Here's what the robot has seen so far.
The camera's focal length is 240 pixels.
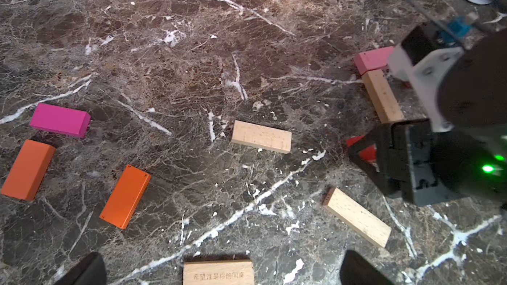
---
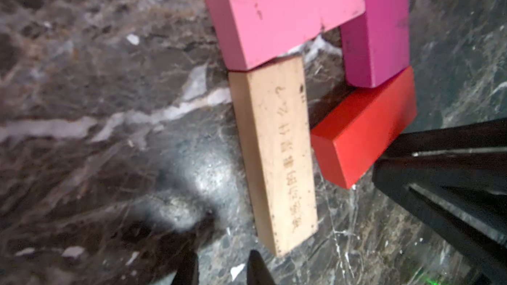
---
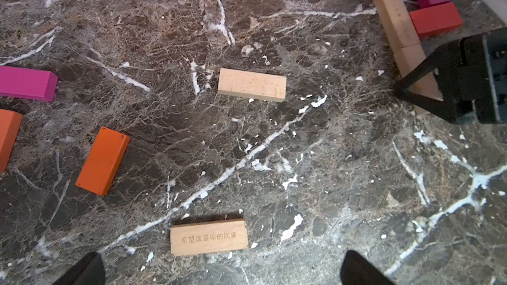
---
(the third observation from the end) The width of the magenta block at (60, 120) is 3.0 cm.
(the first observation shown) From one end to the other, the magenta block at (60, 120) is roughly 6.5 cm.
